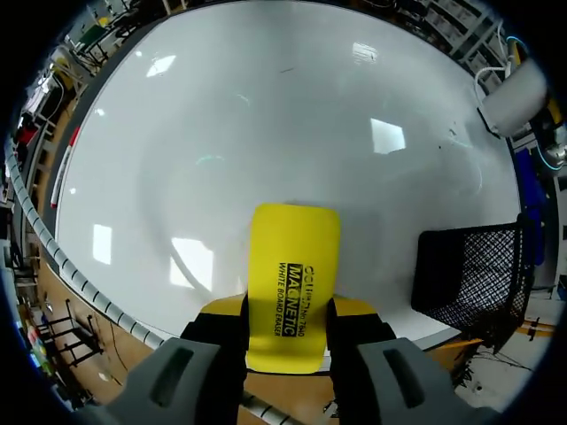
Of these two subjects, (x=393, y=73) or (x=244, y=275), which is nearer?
(x=244, y=275)

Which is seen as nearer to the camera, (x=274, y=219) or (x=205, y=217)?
(x=274, y=219)

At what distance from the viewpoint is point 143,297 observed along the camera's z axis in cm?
11.4

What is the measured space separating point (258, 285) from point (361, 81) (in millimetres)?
211

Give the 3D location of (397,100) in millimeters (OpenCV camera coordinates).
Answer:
(120, -128, 150)

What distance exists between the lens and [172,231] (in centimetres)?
12.2

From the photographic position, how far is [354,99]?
145 millimetres

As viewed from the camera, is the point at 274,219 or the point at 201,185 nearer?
the point at 274,219

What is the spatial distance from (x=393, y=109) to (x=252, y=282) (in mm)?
202

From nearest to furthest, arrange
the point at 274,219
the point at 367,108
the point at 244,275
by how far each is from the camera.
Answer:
the point at 274,219 → the point at 244,275 → the point at 367,108

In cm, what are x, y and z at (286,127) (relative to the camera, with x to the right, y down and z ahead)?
(-0.1, -7.1, 13.7)

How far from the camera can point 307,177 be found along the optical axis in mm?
132

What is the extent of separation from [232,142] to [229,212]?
56 millimetres

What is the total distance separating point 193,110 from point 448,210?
0.27 meters

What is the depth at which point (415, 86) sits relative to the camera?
0.16 m

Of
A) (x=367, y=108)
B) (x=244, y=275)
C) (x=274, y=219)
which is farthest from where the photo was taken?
(x=367, y=108)

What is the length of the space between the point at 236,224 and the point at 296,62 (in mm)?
177

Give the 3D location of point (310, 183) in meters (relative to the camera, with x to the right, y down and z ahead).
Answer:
(0.016, -0.024, 0.132)

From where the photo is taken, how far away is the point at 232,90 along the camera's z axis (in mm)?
140

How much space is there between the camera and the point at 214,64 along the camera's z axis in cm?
14.5

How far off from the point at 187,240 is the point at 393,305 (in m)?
0.17

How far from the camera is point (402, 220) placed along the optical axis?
13.3 centimetres

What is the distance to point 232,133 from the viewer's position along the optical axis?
13.4cm
